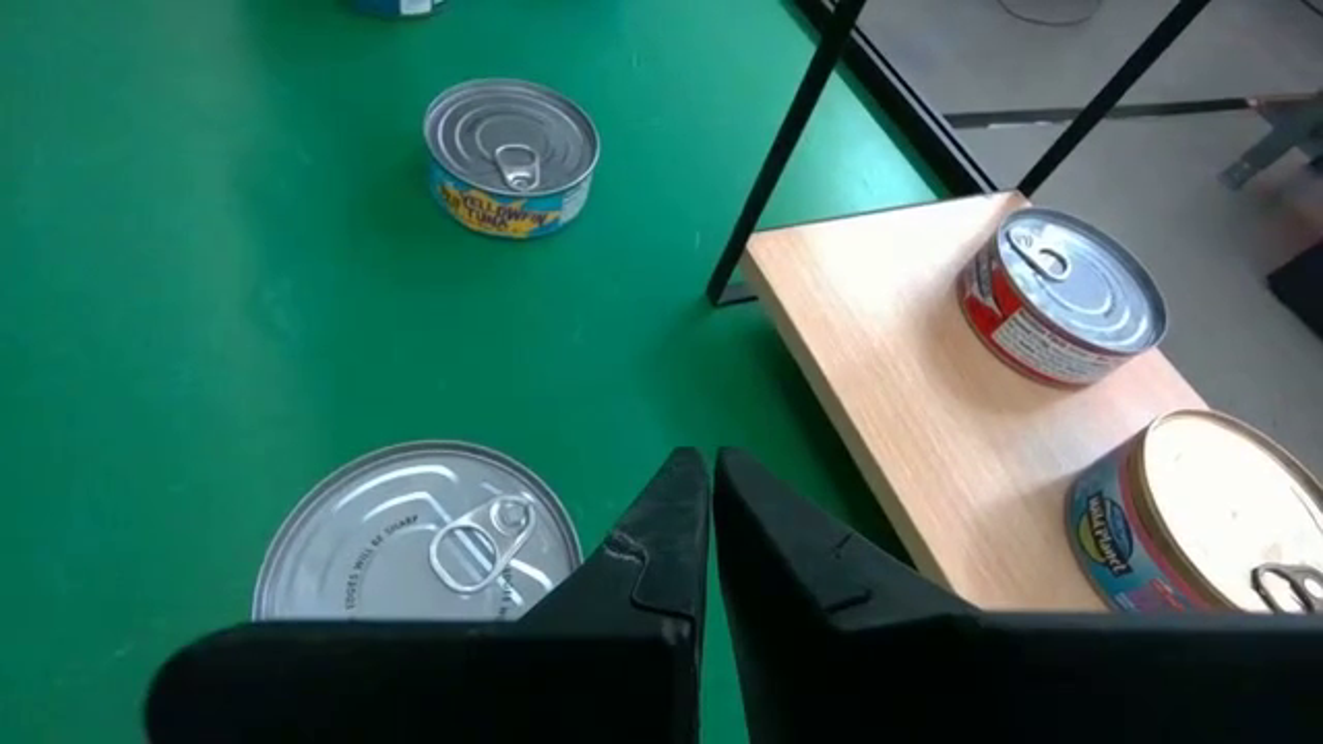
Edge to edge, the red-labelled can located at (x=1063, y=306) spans 7.6cm.
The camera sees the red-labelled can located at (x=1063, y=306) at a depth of 29.3cm.
